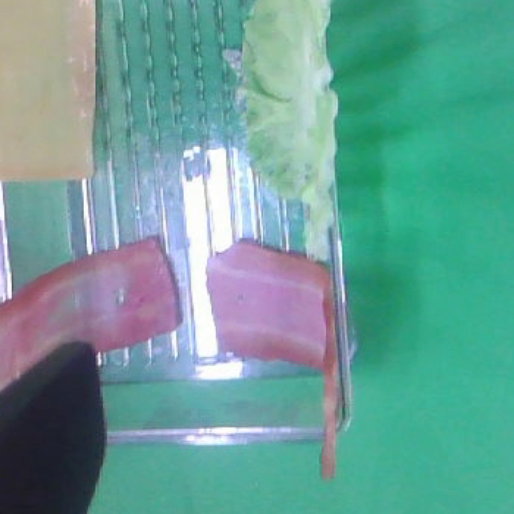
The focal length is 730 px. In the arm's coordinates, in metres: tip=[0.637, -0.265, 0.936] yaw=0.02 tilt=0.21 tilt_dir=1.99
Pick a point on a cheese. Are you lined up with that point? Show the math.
Cheese: pixel (6, 43)
Going straight down, the gripper lands at: (345, 187)
Offset right in the picture: about -0.129 m
Offset up in the picture: about 0.058 m
Picture right, in the arm's axes = (cos(yaw), sin(yaw)) = (cos(0.02), sin(0.02)) = (1.000, 0.020)
Picture up, in the arm's axes = (-sin(yaw), cos(yaw)) = (-0.020, 1.000)
Move = offset right * picture right + offset up * picture up = -0.129 * (1.000, 0.020) + 0.058 * (-0.020, 1.000) = (-0.130, 0.055) m
New position = tip + move = (0.637, -0.265) + (-0.130, 0.055) = (0.507, -0.210) m
Distance to move = sqrt((-0.130)^2 + 0.055^2) = 0.141 m
Lined up (within 0.02 m)? 0.141 >= 0.02, so no
